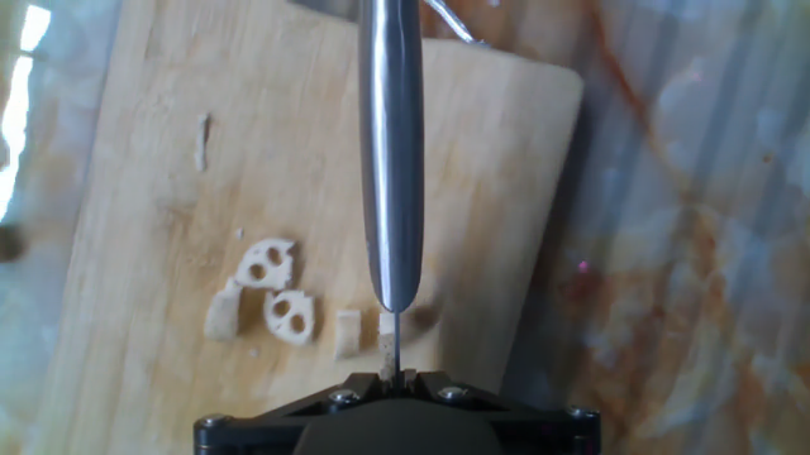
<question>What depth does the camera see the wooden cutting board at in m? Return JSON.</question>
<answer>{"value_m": 0.289}</answer>
